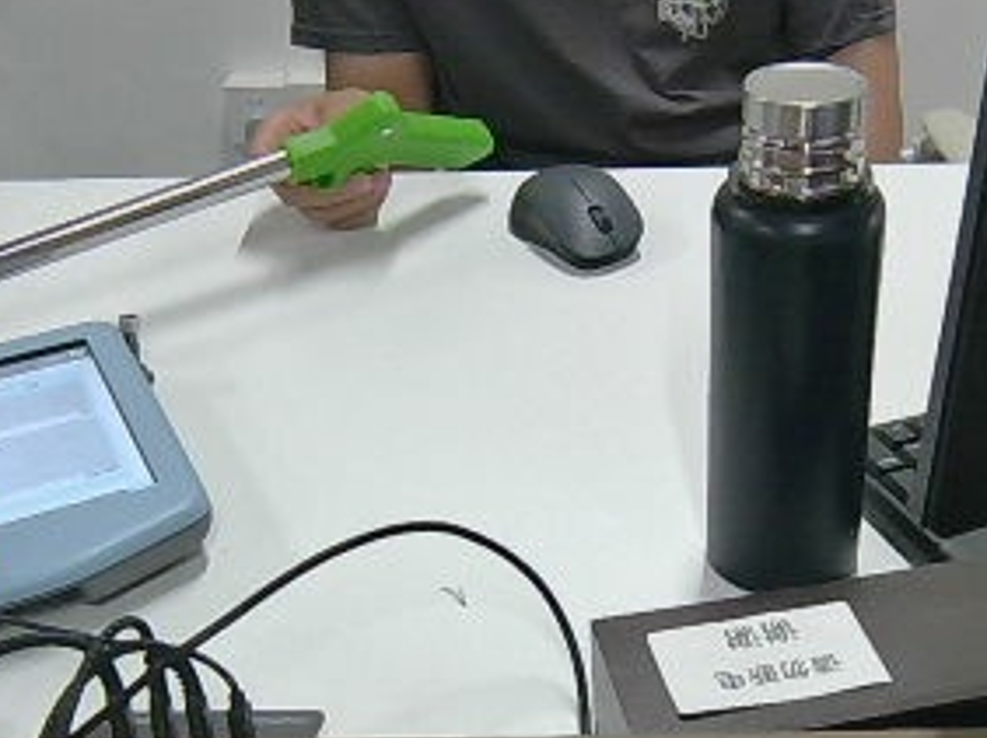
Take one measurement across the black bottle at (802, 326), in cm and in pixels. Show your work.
Physical size ≈ 6.6 cm
Edge pixels: (713, 325), (874, 328)
Size in the image = √((874 - 713)² + (328 - 325)²) = 161 px
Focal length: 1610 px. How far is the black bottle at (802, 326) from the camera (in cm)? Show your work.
Distance = focal length × physical size / size in the image = 1610 × 6.6 / 161 = 66.0 cm
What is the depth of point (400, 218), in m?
1.06
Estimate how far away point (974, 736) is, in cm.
50.5
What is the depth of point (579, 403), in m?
0.87
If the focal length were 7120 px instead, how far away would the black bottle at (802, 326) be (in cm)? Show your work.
Distance = focal length × physical size / size in the image = 7120 × 6.6 / 161 = 291.9 cm
